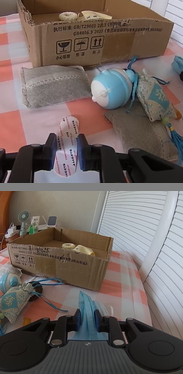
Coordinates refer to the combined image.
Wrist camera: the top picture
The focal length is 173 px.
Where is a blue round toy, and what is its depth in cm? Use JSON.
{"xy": [109, 89], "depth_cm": 17.5}
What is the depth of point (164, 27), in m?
0.246
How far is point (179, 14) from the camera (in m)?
0.378
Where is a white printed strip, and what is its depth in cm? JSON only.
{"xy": [68, 145], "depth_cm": 16.0}
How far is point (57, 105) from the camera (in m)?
0.202
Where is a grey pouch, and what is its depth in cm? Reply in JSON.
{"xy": [54, 86], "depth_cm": 20.0}
